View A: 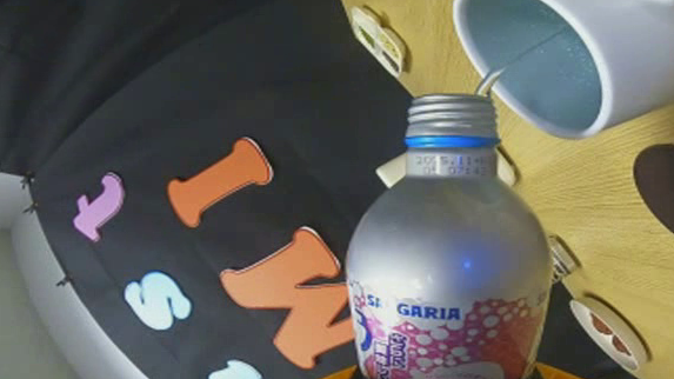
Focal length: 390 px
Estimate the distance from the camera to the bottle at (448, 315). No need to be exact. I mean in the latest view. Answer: ~3 in
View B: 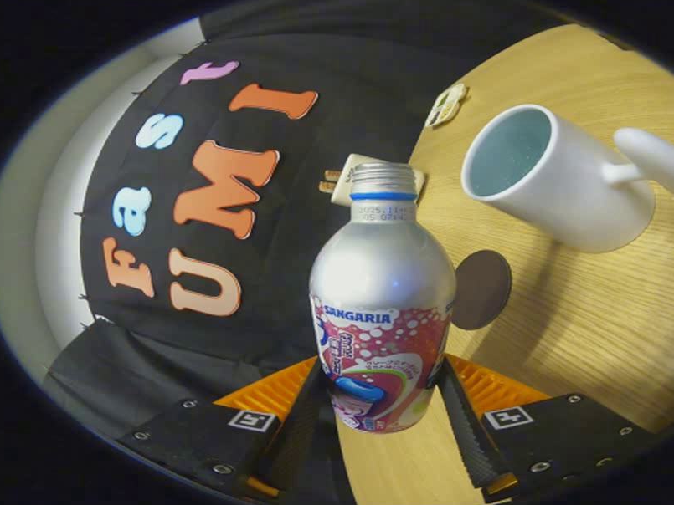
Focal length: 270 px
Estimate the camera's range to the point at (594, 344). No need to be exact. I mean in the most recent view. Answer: ~3 in
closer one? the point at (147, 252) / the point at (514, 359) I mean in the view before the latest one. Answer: the point at (514, 359)
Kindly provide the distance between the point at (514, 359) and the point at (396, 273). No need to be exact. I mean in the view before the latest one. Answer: ~2 in
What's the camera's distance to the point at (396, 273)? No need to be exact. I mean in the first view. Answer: ~4 in
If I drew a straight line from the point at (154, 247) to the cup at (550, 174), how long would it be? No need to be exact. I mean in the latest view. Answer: ~37 in
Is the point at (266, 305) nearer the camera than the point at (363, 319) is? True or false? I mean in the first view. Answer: false
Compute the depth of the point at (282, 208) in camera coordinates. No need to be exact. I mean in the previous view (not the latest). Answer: ~29 in
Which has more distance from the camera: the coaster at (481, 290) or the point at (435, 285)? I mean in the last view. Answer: the coaster at (481, 290)
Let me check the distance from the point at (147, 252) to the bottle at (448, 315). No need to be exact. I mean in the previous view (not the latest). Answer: ~33 in
